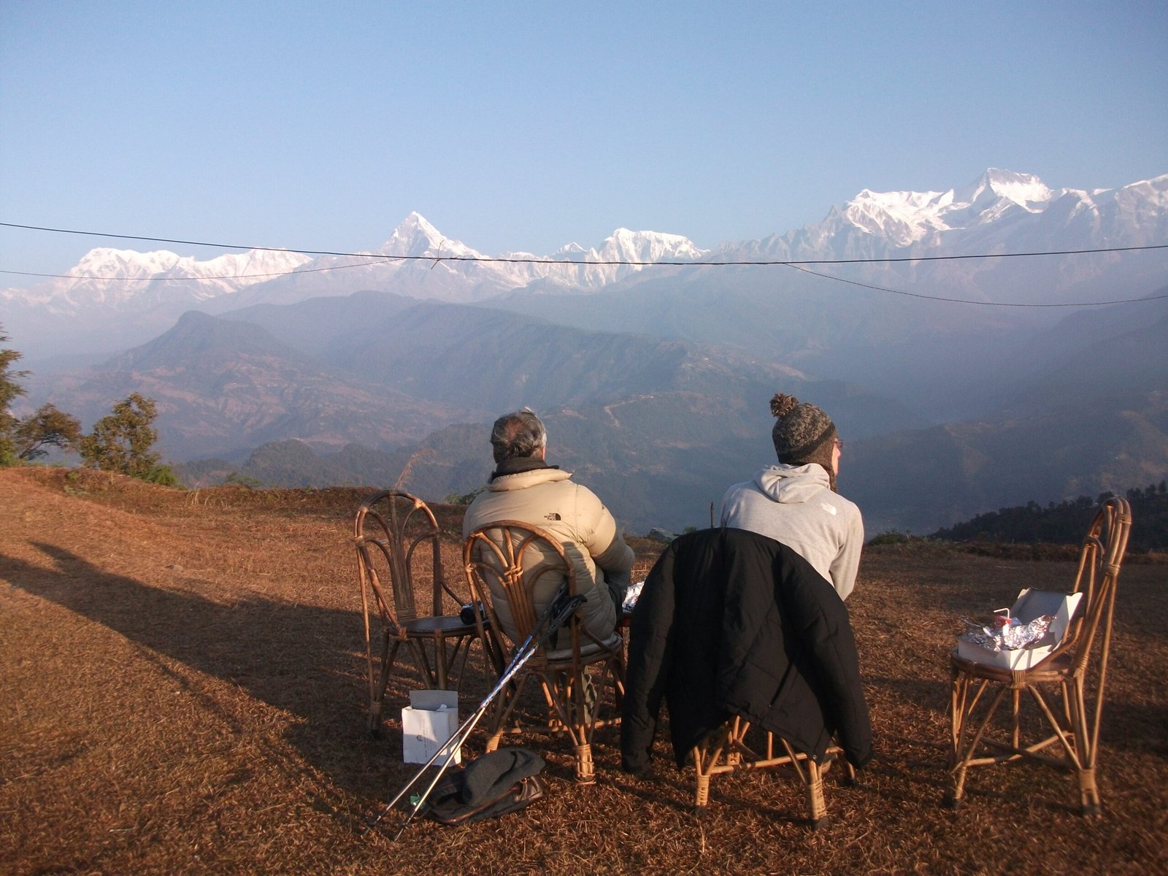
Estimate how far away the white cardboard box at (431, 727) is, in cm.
368.0
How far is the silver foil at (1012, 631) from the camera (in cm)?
309.4
